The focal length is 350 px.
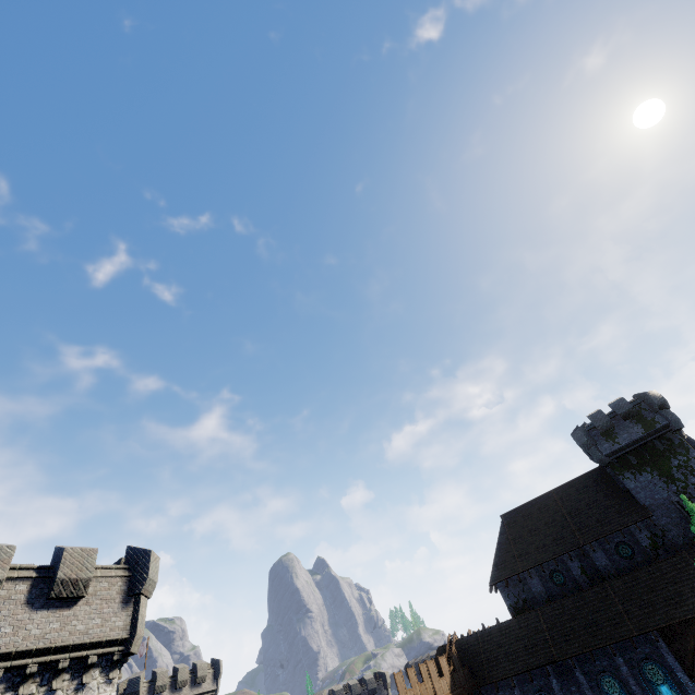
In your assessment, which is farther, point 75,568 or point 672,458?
point 672,458

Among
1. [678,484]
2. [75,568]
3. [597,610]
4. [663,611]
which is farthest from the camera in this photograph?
[678,484]

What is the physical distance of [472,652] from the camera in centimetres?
3090

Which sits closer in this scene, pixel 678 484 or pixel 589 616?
pixel 589 616

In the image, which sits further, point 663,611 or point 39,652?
point 663,611

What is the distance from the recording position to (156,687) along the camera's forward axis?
39125 millimetres

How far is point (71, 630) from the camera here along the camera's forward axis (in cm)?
1408

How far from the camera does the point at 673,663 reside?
23.0 meters

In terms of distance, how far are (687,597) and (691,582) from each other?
110cm

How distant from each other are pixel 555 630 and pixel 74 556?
112 ft

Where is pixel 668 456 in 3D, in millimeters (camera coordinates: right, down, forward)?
(27432, 9400, 29897)

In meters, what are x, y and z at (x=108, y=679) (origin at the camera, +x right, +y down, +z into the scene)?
(-9.77, 13.59, 14.25)

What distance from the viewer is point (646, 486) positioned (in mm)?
29986

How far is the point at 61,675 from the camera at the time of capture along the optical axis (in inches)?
526

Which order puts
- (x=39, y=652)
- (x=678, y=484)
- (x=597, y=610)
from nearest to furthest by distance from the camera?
(x=39, y=652) → (x=597, y=610) → (x=678, y=484)

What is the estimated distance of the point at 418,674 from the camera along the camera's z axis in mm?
60509

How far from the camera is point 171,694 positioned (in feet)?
132

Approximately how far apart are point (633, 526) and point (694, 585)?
17.0ft

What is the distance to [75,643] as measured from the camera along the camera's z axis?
13.9 metres

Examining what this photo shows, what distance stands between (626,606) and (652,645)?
231cm

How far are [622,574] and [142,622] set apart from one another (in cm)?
3491

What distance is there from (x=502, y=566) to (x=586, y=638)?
839 centimetres

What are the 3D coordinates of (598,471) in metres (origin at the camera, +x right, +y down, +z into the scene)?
(24.84, 12.39, 34.59)
